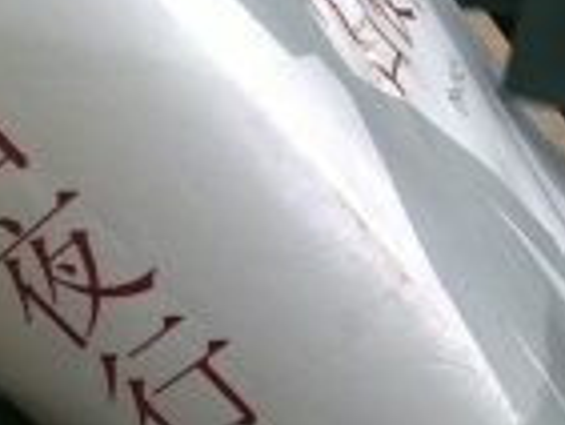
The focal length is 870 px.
Q: the depth at point (x=18, y=34)?
A: 62mm
Q: Point (x=10, y=126) — depth?
A: 64mm
Q: How much distance separates the camera from point (x=50, y=110)?
A: 63mm
Q: depth of point (x=478, y=398)
A: 71mm
